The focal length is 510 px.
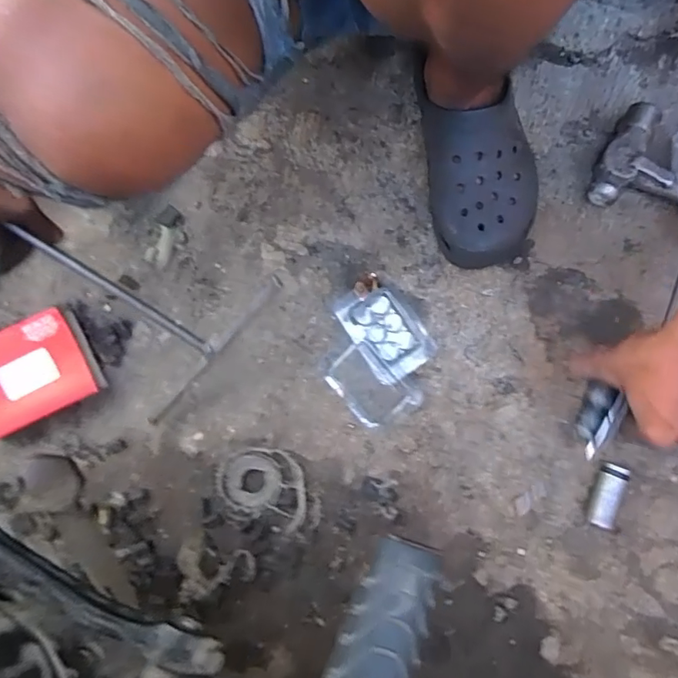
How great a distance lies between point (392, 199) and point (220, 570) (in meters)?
0.404

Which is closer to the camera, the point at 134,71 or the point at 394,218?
the point at 134,71

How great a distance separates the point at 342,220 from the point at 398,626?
1.425ft

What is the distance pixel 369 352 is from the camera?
519 mm

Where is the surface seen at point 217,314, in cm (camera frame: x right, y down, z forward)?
(-12.0, -3.1, 57.0)

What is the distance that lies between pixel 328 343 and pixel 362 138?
0.239 m

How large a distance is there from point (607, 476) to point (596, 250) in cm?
23.2

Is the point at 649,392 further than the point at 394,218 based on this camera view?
No

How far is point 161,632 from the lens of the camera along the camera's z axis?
0.295 metres

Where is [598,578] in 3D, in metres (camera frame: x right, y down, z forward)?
(0.251, 0.225, 0.469)

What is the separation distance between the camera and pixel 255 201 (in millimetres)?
573

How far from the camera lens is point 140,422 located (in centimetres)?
57.6

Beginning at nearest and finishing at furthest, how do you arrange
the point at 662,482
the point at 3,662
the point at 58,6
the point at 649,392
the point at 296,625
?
the point at 58,6 < the point at 3,662 < the point at 649,392 < the point at 662,482 < the point at 296,625

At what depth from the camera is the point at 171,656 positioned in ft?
0.959

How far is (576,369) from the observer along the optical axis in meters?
0.398

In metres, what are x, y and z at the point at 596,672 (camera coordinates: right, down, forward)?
(0.238, 0.300, 0.456)

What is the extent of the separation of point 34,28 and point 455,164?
35.5 centimetres

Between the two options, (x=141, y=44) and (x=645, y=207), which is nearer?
(x=141, y=44)

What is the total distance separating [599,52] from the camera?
0.534m

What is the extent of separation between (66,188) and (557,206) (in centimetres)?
45.7

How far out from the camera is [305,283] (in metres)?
0.552

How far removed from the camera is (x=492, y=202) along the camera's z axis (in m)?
0.484

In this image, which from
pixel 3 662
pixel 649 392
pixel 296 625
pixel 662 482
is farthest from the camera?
pixel 296 625
